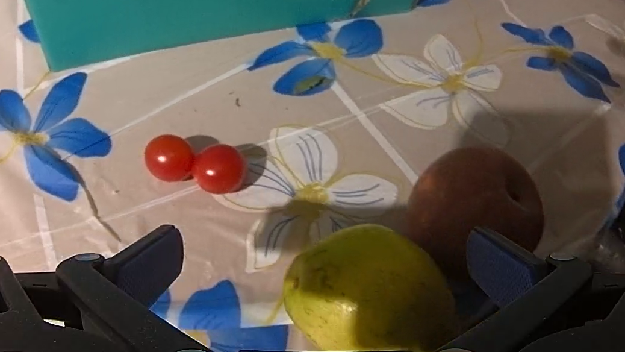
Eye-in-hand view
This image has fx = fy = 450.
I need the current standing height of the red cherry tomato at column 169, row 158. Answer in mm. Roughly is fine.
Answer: 20 millimeters.
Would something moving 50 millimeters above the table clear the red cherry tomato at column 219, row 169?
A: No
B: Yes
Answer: B: Yes
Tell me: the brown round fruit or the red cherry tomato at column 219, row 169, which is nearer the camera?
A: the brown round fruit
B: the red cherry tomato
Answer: A: the brown round fruit
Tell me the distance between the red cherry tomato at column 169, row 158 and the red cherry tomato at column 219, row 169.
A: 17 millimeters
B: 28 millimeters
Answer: B: 28 millimeters
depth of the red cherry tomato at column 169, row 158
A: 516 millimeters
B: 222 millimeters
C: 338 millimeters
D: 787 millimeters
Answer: B: 222 millimeters
